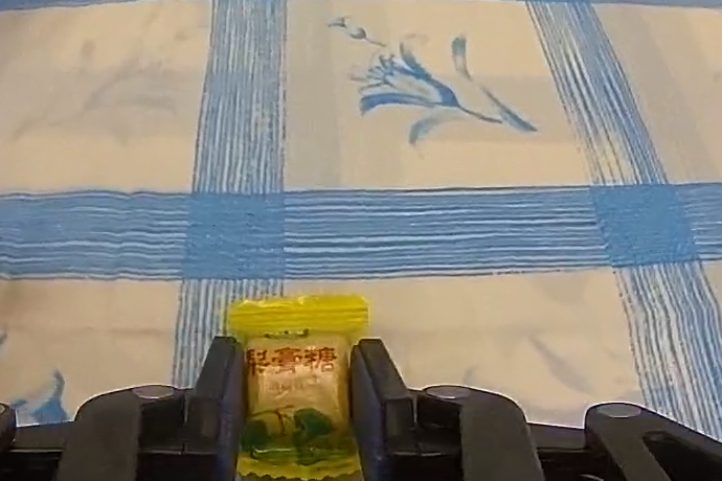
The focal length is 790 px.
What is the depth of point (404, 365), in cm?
17.5
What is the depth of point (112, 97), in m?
0.237
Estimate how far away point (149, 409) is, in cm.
9.4
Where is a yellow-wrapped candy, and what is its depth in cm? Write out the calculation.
Position in the image: (295, 342)
Opposite edges: (297, 297), (297, 479)
Size in pixels = 479 - 297 = 182 px
True size ~ 3.5 cm
Depth = focal length * true size / size in pixels = 790 * 3.5 / 182 = 15.2 cm
